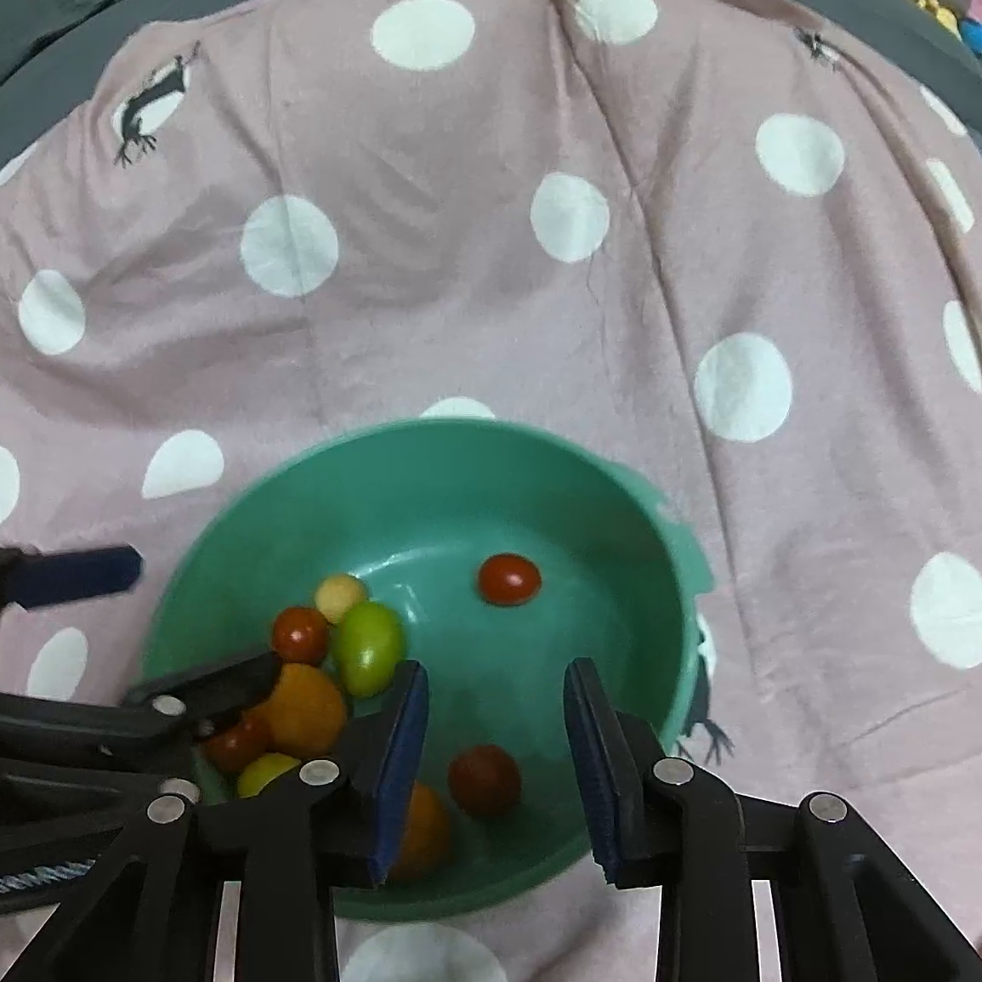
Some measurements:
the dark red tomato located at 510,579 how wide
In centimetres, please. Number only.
3.1
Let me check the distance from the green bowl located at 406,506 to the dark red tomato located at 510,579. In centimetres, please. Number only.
6.4
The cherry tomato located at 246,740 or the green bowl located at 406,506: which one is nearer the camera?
cherry tomato
